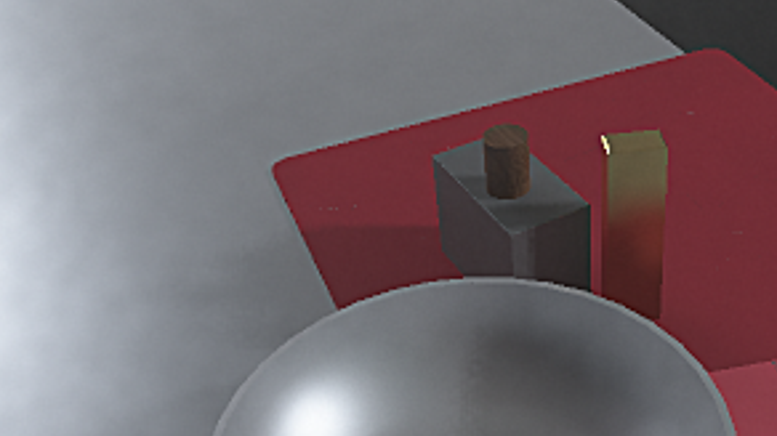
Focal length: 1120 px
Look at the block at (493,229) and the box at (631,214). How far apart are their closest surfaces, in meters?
0.004 metres
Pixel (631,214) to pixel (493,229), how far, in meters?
0.058 metres
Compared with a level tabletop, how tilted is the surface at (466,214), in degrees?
89 degrees
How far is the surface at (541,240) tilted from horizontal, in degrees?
89 degrees
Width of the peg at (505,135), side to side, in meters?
0.019 metres
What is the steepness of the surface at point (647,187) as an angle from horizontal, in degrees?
90 degrees
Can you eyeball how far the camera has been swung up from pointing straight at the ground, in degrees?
55 degrees
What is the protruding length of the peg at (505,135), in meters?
0.026 metres
